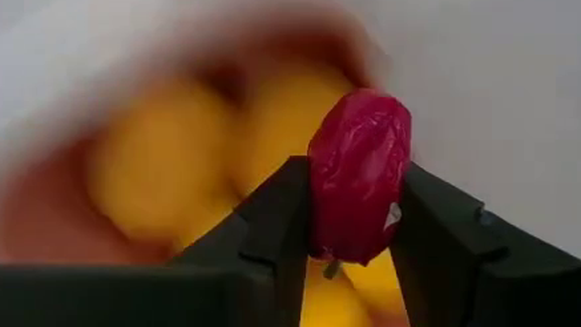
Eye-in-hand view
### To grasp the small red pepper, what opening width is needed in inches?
Something like 0.7 inches.

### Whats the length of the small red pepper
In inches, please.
Best guess, 1.5 inches.

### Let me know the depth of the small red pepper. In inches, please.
About 3.4 inches.

